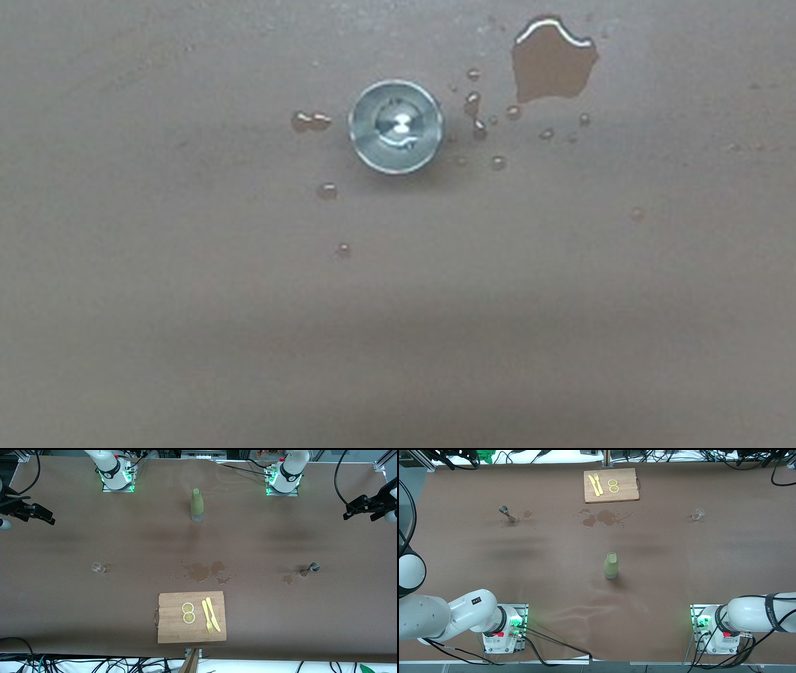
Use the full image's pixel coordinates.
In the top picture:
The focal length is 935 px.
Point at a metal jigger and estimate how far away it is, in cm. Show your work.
Location: (392, 126)
Endpoints: (349, 127), (443, 127)
Apparent size = 443 − 349 = 94 px
Physical size ≈ 5.5 cm
Distance from the camera = focal length × physical size ÷ apparent size = 935 × 5.5 ÷ 94 = 54.7 cm
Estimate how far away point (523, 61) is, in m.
0.596
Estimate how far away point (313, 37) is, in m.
0.588
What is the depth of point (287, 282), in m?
0.609
